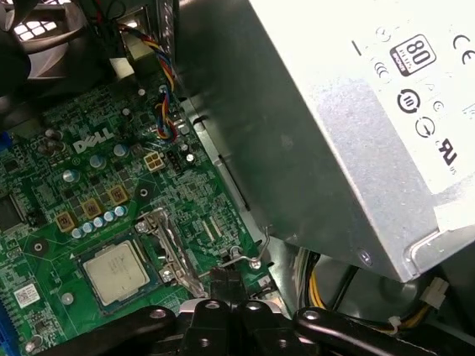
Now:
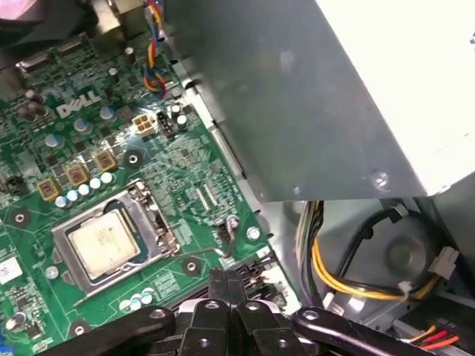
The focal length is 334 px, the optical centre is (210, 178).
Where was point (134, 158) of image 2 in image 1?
[145, 191]
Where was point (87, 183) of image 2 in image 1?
[101, 216]
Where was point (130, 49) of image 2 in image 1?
[143, 91]
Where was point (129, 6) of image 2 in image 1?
[142, 52]
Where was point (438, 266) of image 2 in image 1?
[429, 296]
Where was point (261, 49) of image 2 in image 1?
[265, 124]
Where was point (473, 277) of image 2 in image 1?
[462, 307]
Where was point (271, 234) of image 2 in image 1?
[272, 263]
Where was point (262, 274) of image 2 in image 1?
hidden
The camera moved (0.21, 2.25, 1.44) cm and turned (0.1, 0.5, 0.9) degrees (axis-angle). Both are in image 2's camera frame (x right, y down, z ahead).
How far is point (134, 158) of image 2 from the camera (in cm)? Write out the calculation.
In image 1: (145, 191)
Lens distortion: small
With the camera's turn undone = (145, 191) rotated by (-0.1, -0.5, -0.9) degrees = (142, 193)
Disparity in y = 193 - 158 = 35 px
Pixels from centre = 193 - 178 = 15 px
Depth = (focal length × move down - pixels from centre × move ahead) / disparity = (334 × 2.25 - 15 × 1.44) / 35 = (751.5 - 21.6) / 35 = 729.9 / 35 = 20.9 cm
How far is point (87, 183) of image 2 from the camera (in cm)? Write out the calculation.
In image 1: (101, 216)
Lens distortion: small
With the camera's turn undone = (101, 216) rotated by (-0.1, -0.5, -0.9) degrees = (98, 218)
Disparity in y = 218 - 183 = 35 px
Pixels from centre = 218 - 178 = 40 px
Depth = (focal length × move down - pixels from centre × move ahead) / disparity = (334 × 2.25 - 40 × 1.44) / 35 = (751.5 - 57.6) / 35 = 693.9 / 35 = 19.8 cm
